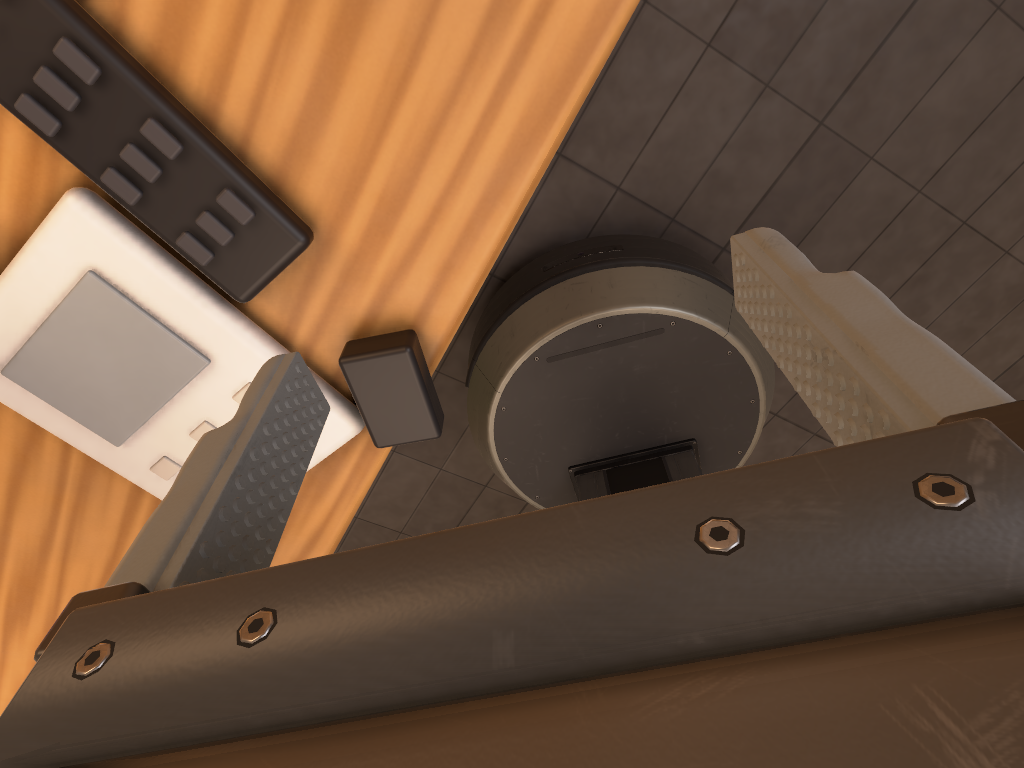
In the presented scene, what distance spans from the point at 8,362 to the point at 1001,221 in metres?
1.434

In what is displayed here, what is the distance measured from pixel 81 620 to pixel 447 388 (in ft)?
3.955

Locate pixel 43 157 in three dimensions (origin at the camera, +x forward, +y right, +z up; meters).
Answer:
(0.296, -0.236, 0.114)

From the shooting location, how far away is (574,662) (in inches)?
2.04

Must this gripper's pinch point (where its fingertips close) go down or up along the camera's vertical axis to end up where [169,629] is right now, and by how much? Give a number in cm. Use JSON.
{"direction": "down", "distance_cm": 4.3}

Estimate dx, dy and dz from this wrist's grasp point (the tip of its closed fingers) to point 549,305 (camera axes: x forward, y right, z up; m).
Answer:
(0.777, 0.059, 0.110)

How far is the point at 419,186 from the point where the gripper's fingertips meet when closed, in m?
0.185

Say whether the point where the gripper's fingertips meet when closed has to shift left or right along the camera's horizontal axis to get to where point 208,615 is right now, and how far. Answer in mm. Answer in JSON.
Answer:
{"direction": "left", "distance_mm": 36}

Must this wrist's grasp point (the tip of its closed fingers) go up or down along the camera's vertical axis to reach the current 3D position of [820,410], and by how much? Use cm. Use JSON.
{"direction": "down", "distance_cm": 1.9}

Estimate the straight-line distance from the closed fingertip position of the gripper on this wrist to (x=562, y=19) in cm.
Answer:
19.0

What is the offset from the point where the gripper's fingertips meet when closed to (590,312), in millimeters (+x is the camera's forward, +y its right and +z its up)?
(746, 119, 95)

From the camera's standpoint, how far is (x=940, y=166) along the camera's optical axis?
1.027 metres

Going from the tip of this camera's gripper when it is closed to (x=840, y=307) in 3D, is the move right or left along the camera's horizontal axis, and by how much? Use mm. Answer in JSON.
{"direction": "right", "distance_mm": 57}

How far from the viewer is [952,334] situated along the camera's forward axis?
1.218m

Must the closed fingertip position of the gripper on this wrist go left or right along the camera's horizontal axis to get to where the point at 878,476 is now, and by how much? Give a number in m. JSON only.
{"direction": "right", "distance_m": 0.036}

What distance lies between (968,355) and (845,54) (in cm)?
71.2

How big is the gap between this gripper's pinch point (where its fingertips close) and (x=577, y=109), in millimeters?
188

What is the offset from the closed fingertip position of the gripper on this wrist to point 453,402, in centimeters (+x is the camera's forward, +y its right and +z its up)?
(114.5, -12.9, -5.5)

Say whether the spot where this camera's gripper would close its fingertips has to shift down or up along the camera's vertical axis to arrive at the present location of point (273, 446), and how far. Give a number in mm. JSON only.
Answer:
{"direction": "down", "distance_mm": 28}

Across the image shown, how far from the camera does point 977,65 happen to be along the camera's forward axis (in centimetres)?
94.0
